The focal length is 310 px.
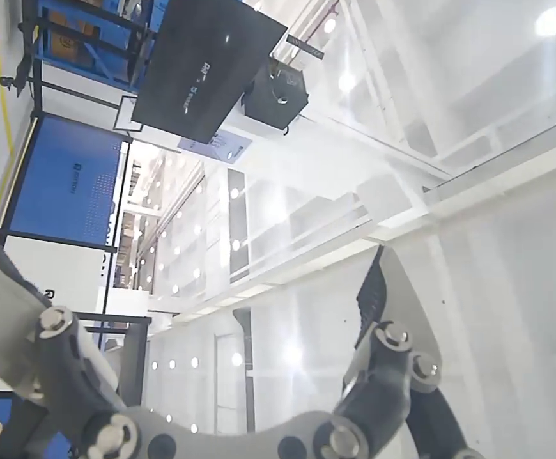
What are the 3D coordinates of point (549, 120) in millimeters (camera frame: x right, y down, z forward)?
(3274, -1312, 4000)

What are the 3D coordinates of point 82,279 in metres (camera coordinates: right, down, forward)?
(-1.875, 0.485, 2.683)

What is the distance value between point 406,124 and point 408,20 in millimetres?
1548

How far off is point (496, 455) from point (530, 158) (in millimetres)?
3967

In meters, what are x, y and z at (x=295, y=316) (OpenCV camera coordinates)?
(0.328, 1.639, 5.887)

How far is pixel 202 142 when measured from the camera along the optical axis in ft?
10.911

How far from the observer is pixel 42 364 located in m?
0.065

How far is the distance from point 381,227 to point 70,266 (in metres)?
4.463

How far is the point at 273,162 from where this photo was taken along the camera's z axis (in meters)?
4.387

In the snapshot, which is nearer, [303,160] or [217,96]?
[217,96]

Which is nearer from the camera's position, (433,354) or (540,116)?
(433,354)

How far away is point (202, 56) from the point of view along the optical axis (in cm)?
230.1

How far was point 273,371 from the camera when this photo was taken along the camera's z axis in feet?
18.288

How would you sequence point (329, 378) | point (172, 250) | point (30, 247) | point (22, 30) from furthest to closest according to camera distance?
1. point (172, 250)
2. point (329, 378)
3. point (30, 247)
4. point (22, 30)

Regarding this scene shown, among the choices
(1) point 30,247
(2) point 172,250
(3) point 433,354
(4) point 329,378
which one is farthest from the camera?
(2) point 172,250

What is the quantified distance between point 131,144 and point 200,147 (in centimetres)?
85.4

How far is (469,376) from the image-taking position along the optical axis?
15.144ft

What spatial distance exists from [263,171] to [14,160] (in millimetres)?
3088

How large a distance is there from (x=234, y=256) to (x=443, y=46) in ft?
16.171

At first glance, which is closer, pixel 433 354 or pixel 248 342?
pixel 433 354

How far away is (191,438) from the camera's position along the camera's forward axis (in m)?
0.054

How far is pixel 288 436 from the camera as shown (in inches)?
2.28

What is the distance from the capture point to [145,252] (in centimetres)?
637.3
